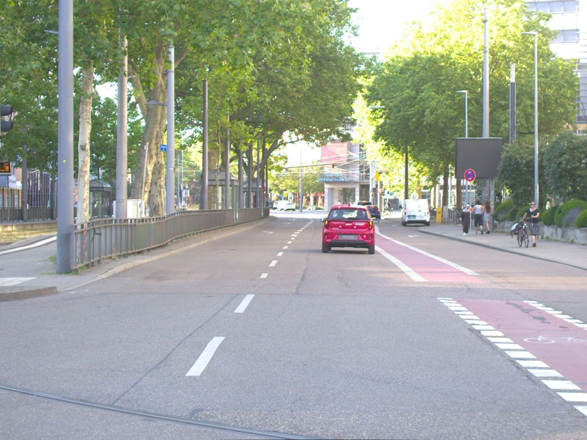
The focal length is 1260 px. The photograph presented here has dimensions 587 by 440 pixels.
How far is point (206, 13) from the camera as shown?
1059 inches

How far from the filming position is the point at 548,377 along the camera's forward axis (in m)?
11.0

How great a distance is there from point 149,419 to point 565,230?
4320cm

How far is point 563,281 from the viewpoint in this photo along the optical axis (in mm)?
25494

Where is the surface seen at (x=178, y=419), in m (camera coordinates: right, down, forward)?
(-0.83, 1.43, 9.07)

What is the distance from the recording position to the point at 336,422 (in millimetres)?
8792

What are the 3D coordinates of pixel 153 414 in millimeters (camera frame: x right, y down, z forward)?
(-1035, 1428, 9291)

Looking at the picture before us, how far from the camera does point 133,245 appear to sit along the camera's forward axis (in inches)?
1196

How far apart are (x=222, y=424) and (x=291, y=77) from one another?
6403 centimetres

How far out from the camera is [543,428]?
28.2 ft

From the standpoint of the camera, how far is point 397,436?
27.1ft

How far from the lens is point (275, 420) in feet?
29.3

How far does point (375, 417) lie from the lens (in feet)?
29.8

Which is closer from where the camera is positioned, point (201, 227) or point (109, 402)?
point (109, 402)

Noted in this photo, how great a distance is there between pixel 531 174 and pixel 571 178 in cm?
1067

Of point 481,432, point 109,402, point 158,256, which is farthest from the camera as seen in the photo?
point 158,256

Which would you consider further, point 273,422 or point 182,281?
point 182,281

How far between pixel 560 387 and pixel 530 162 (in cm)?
5084

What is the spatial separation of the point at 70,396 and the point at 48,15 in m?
18.1

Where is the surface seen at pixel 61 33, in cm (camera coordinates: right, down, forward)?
(-459, -367, 2495)

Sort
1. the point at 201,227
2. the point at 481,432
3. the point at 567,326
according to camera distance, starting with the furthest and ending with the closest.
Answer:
the point at 201,227 > the point at 567,326 > the point at 481,432

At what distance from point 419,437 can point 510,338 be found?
6257 millimetres
